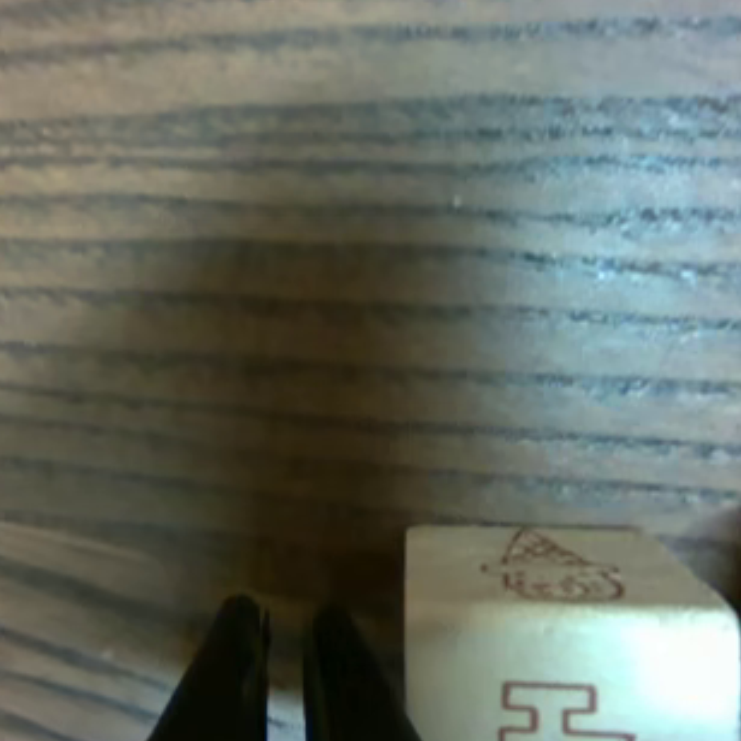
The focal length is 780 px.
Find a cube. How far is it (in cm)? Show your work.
Pixel: (571, 638)
Edges: (405, 659), (739, 659)
Apparent span = 739 - 405 = 334 px
Actual span: about 3.2 cm
Depth = focal length * actual span / apparent span = 780 * 3.2 / 334 = 7.5 cm
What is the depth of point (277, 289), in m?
0.104
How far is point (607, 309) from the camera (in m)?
0.099
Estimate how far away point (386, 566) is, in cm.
10.4
